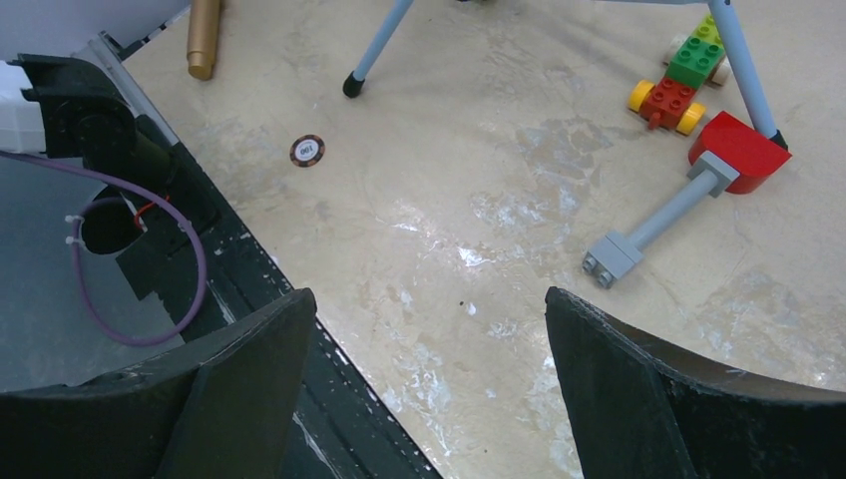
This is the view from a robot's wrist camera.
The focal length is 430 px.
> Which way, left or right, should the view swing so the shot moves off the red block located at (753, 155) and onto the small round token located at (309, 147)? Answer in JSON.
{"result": "left"}
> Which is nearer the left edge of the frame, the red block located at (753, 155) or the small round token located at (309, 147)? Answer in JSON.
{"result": "the small round token"}
